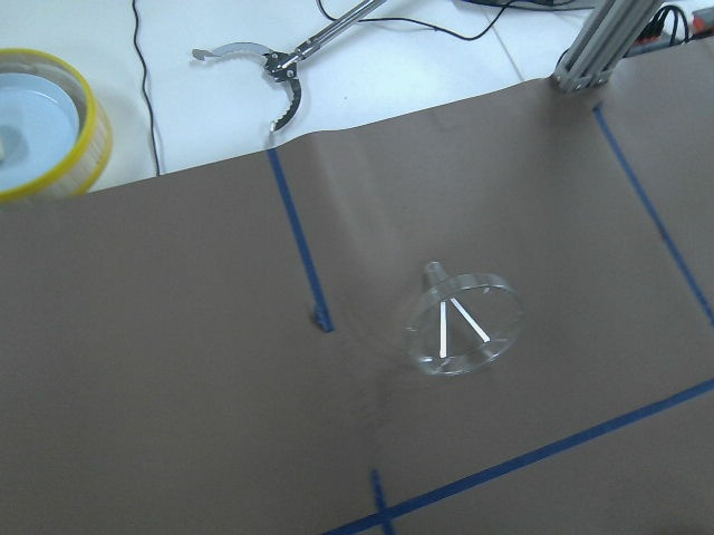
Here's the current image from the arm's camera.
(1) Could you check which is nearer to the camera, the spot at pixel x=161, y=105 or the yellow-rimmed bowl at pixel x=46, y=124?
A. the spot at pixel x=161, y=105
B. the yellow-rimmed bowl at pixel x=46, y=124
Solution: B. the yellow-rimmed bowl at pixel x=46, y=124
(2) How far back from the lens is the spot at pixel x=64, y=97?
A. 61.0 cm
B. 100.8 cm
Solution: A. 61.0 cm
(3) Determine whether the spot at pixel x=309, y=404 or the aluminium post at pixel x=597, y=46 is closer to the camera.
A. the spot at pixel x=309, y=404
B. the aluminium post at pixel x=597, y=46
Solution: A. the spot at pixel x=309, y=404
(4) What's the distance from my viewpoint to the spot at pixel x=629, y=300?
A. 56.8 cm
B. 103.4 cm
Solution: A. 56.8 cm
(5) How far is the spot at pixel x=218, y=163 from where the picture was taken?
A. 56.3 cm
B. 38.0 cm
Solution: A. 56.3 cm
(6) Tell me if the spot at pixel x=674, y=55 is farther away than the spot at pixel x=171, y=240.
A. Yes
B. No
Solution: A. Yes
